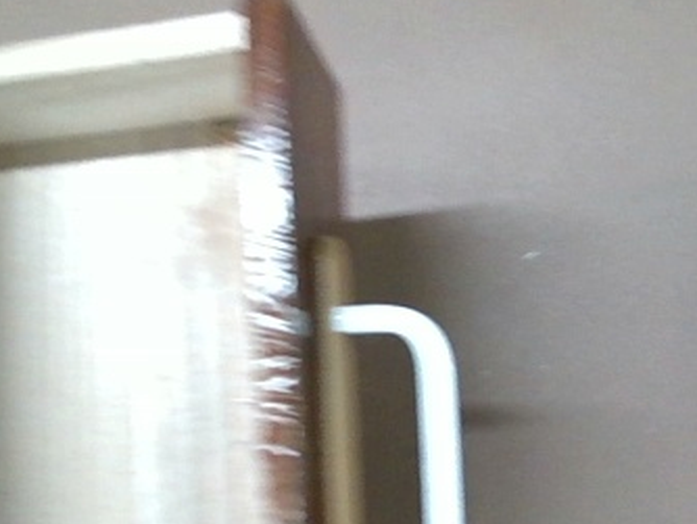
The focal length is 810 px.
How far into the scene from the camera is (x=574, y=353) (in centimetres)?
35.4

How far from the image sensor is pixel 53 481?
26.0 centimetres

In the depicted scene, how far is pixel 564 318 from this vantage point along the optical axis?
35.7cm

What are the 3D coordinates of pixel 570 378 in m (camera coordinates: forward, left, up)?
(0.353, -0.098, -0.052)

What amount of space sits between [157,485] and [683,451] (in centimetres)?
22.0

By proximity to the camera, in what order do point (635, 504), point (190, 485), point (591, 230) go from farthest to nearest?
point (591, 230)
point (635, 504)
point (190, 485)

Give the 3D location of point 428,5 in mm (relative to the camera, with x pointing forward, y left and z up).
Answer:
(396, -38, 120)

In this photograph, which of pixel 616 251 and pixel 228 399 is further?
pixel 616 251

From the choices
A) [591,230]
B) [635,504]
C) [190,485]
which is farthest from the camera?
[591,230]

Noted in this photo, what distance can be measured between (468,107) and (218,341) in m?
0.18

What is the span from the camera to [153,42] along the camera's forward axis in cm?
22.5

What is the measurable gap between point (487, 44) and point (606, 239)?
10.6cm

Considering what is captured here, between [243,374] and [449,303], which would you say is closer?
[243,374]

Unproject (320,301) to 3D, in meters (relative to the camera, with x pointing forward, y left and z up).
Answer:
(0.206, 0.007, -0.011)

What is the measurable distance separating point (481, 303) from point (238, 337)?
5.60 inches

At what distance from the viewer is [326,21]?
408 millimetres

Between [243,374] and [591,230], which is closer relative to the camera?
[243,374]

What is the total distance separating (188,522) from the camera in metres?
0.26

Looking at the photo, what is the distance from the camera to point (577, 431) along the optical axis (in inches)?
13.73

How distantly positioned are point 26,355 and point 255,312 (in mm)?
111

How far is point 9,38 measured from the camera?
0.46 meters

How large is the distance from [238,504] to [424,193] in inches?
7.21

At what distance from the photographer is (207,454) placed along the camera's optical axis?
0.26 m
